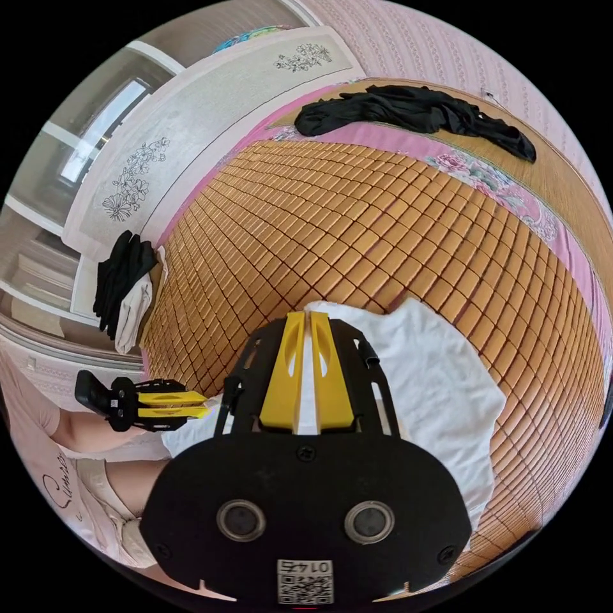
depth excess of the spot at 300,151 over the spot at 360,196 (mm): 108
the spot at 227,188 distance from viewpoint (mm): 433
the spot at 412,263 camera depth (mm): 181
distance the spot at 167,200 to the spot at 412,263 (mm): 890
